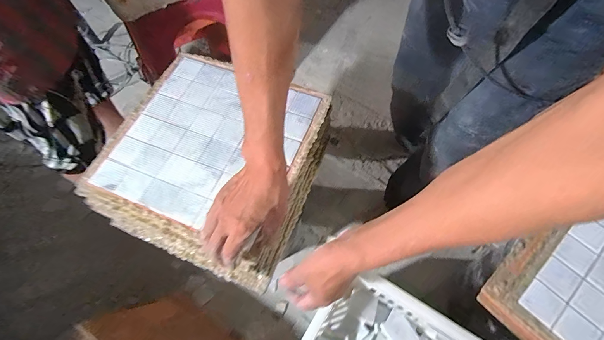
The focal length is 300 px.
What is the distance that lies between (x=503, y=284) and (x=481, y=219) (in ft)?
1.143

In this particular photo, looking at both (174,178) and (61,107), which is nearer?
(174,178)

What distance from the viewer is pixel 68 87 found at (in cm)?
63.7

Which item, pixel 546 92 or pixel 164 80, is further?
pixel 164 80

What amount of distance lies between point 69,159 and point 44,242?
45.6 cm

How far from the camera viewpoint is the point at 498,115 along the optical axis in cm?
42.6

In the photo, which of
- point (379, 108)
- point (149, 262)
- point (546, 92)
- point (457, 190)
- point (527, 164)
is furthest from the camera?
point (379, 108)

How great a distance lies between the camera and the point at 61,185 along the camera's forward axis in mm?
1071

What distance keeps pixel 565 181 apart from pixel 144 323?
0.860 m

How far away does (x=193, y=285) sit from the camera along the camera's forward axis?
85.8 centimetres

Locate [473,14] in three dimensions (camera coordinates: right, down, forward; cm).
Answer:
(22.5, -20.4, 39.2)

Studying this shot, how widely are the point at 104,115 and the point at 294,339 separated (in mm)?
861

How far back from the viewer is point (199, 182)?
49.5 centimetres

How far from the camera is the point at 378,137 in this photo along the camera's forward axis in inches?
42.61

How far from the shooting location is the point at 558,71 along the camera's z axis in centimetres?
36.5

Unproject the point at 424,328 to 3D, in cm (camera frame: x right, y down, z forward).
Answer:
(20.8, 26.9, 50.8)

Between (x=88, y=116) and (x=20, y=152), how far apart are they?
27.81 inches

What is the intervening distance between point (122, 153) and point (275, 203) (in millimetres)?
330

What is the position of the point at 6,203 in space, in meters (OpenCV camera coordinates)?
(-0.985, 0.110, 0.994)

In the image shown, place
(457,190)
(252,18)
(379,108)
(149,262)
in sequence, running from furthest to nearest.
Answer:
(379,108) → (149,262) → (252,18) → (457,190)

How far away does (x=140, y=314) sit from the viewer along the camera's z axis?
741 millimetres

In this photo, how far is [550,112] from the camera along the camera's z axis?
19.7cm

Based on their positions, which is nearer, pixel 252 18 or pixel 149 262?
pixel 252 18
